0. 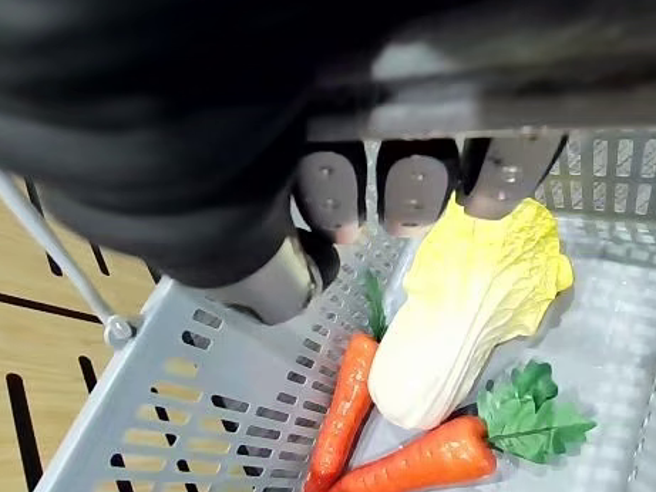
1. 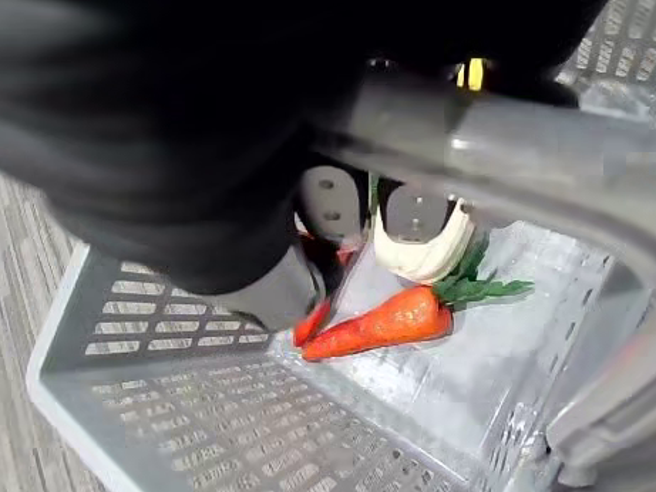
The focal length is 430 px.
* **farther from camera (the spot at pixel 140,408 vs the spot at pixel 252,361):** spot at pixel 252,361
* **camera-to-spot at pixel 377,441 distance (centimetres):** 33.2
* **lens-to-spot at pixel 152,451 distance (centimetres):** 23.4
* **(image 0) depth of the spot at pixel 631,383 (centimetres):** 26.3
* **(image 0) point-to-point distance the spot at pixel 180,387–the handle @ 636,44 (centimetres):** 24.4
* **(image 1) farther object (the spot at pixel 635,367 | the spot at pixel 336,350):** spot at pixel 336,350
